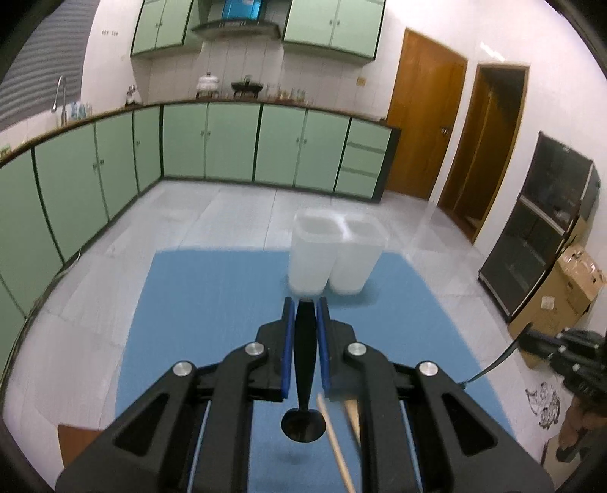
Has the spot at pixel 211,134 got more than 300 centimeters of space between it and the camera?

No

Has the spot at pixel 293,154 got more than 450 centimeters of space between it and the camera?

No

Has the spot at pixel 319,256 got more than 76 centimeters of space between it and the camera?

No

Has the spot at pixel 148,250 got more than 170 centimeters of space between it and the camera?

No

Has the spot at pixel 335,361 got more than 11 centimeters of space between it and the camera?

No

